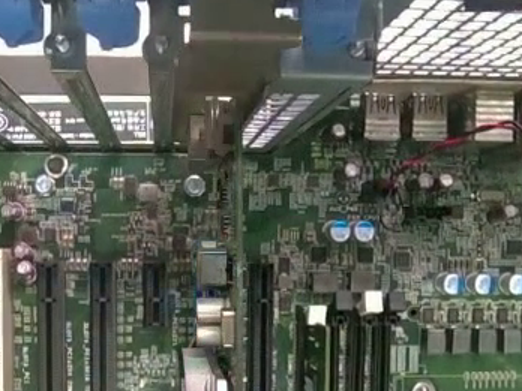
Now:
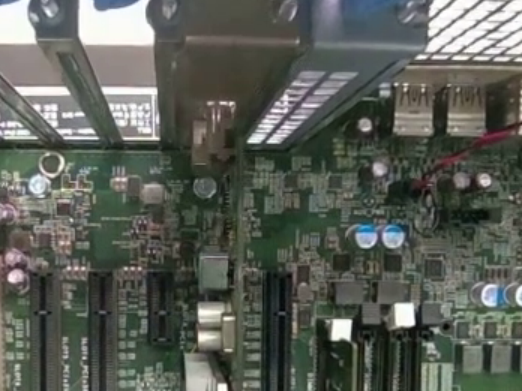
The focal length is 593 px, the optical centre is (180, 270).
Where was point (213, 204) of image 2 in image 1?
[203, 202]
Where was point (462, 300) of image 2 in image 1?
[428, 288]
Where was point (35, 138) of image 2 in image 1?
[40, 142]
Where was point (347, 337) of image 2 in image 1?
[322, 322]
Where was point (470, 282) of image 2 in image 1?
[435, 272]
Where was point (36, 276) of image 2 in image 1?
[43, 267]
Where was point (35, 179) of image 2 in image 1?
[41, 179]
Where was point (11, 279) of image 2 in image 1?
[20, 270]
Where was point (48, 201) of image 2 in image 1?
[53, 199]
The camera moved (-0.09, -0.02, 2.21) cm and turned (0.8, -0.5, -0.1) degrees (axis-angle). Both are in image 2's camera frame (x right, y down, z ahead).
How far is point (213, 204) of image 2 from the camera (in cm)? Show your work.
Same point in image 1: (203, 202)
Lens distortion: small
Without the rotation = (203, 202) rotated by (-0.8, 0.5, 0.1) degrees = (208, 210)
Parallax in y = 210 − 204 = 6 px, too small to triangulate
Depth ≈ 21.0 cm
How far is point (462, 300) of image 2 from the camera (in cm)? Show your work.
Same point in image 1: (428, 288)
Lens distortion: small
Without the rotation = (428, 288) rotated by (-0.8, 0.5, 0.1) degrees = (434, 297)
Parallax in x = 434 − 462 = -28 px
Pixels from centre = 434 − 180 = 254 px
Depth = (focal length × move right − pixels from centre × move ahead) ÷ parallax = (593 × (-0.09) − 254 × 2.21) ÷ (-28) = (-53.37 − 561.34) ÷ (-28) = -614.71 ÷ (-28) = 22.0 cm
